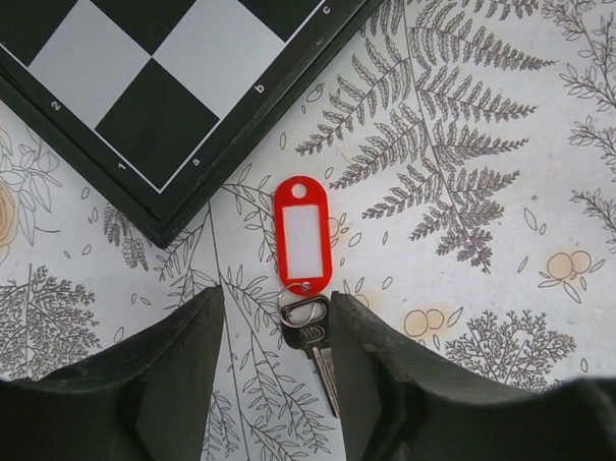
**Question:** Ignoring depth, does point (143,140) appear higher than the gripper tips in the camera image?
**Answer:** yes

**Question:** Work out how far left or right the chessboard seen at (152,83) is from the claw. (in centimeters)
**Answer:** 4.5 centimeters left

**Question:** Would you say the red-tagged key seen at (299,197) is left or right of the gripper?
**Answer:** right

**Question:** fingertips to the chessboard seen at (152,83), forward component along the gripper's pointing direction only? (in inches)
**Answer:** 2.7 inches

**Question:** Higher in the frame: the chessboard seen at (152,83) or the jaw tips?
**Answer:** the chessboard seen at (152,83)

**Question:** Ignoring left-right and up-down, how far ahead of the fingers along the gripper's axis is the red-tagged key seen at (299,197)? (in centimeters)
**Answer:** 4.9 centimeters

